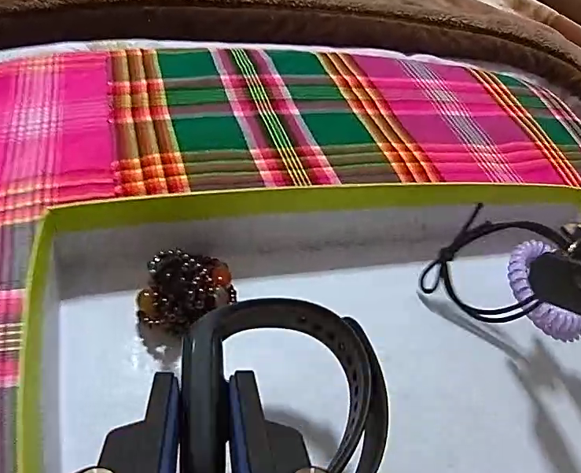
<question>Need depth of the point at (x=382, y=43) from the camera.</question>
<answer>roughly 47.0 cm</answer>
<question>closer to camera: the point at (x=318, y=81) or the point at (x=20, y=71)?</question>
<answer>the point at (x=20, y=71)</answer>
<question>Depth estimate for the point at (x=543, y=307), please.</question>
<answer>roughly 20.7 cm</answer>
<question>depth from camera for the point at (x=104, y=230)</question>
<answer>roughly 16.5 cm</answer>
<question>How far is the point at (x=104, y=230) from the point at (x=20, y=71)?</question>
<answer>roughly 16.9 cm</answer>
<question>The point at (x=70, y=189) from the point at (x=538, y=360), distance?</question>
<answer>roughly 22.7 cm</answer>
